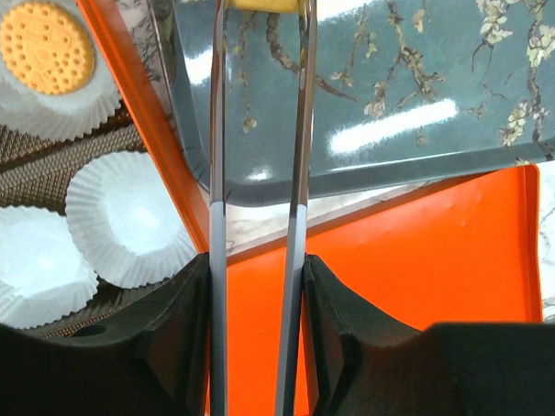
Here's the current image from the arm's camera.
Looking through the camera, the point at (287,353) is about 5 in away.
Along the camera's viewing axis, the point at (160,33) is 8 in out.
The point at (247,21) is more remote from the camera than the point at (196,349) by 5 in.
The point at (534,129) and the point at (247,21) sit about 9 in from each other.
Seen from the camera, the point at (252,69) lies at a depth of 9 in.
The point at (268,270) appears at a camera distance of 11 in.
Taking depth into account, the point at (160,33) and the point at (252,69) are 2 in apart.
